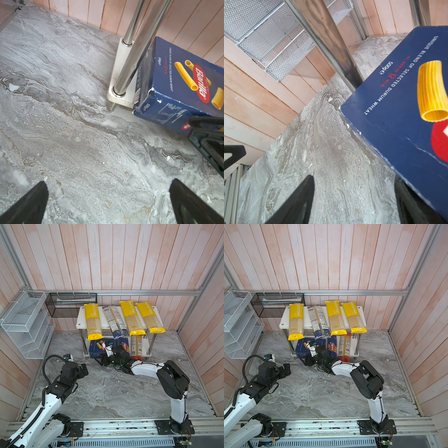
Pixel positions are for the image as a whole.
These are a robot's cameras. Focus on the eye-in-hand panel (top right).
- Fingers up or down in cam image for the rigatoni box at (x=435, y=116): up
- left/right shift for the rigatoni box at (x=435, y=116) (meters; use signs: + is right): 0.06
- viewer distance to the rigatoni box at (x=435, y=116) (meters): 0.09
